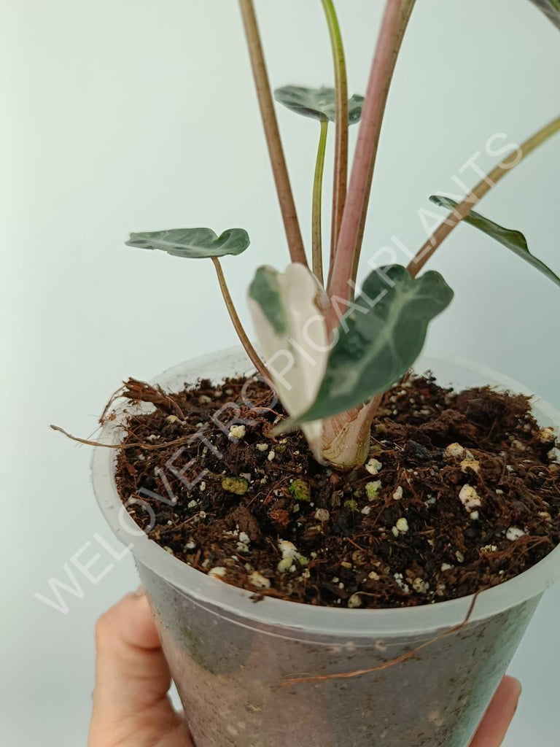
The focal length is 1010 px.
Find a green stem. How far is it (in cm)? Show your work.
Location: (319, 205)
Endpoints: (320, 282), (321, 121)
Size in pixels = √((321 − 320)² + (282 − 121)²) = 161 px
Actual size ≈ 4.8 cm
Distance = focal length × actual size ÷ size in pixels = 1010 × 4.8 ÷ 161 = 30.1 cm
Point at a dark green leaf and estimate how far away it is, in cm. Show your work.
Location: (378, 338)
Endpoints: (292, 424), (428, 272)
Size in pixels = √((428 − 292)² + (424 − 272)²) = 204 px
Actual size ≈ 4.3 cm
Distance = focal length × actual size ÷ size in pixels = 1010 × 4.3 ÷ 204 = 21.3 cm
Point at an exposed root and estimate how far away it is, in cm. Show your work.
Location: (386, 663)
Endpoints: (280, 686), (483, 590)
Size in pixels = √((483 − 280)² + (686 − 590)²) = 225 px
Actual size ≈ 5.9 cm
Distance = focal length × actual size ÷ size in pixels = 1010 × 5.9 ÷ 225 = 26.5 cm
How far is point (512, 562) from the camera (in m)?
0.273
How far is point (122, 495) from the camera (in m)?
0.306
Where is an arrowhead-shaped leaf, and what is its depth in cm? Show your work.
Location: (292, 338)
Endpoints: (275, 271), (319, 459)
Size in pixels = √((319 − 275)² + (459 − 271)²) = 193 px
Actual size ≈ 4.2 cm
Distance = focal length × actual size ÷ size in pixels = 1010 × 4.2 ÷ 193 = 22.0 cm
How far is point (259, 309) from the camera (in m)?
0.219
